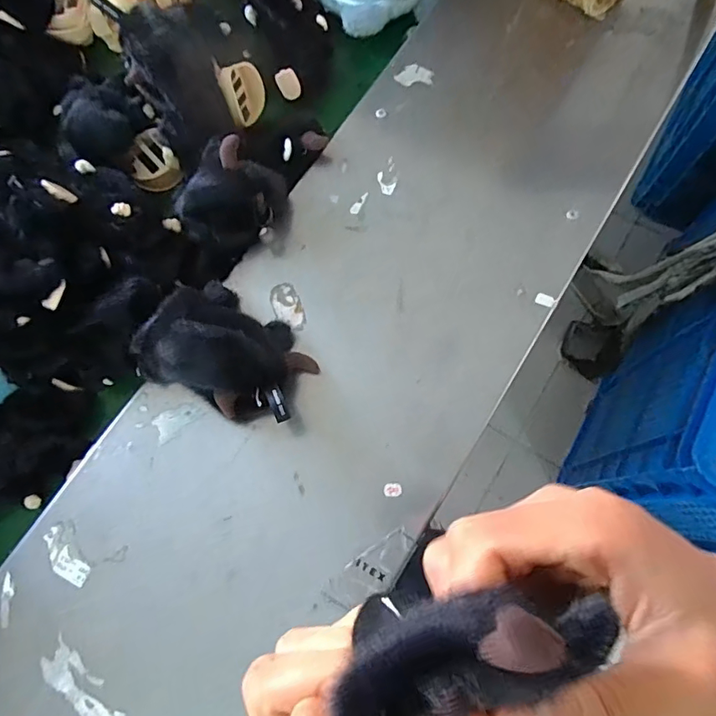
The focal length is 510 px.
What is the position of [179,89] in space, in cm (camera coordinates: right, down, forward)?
(-14.6, -22.0, 41.3)

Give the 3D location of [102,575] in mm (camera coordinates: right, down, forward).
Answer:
(-179, 153, 354)

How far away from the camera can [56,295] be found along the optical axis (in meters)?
0.375

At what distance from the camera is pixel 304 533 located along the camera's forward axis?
13.95 inches

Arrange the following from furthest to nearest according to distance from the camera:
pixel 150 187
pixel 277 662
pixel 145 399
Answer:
pixel 150 187, pixel 145 399, pixel 277 662

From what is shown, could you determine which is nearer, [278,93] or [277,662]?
[277,662]

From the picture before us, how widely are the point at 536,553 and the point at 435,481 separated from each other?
206mm

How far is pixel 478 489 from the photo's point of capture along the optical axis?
1.016m

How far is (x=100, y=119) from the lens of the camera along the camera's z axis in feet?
1.407

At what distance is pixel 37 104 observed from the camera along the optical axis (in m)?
0.445

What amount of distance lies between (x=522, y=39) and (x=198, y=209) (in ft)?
1.124

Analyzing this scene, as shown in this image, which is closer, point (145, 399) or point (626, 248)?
point (145, 399)

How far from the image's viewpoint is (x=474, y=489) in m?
1.017

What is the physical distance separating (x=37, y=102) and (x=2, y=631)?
426 mm

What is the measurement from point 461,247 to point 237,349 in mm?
199

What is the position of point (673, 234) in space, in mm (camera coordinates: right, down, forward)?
(689, -269, 1103)

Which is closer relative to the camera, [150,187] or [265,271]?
[265,271]

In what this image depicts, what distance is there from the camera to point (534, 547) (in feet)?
0.512

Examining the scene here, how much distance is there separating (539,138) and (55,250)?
16.04 inches

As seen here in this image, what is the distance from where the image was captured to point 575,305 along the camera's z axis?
3.644 feet

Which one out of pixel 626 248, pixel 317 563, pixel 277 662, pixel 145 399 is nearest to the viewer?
pixel 277 662

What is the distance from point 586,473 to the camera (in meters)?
0.853
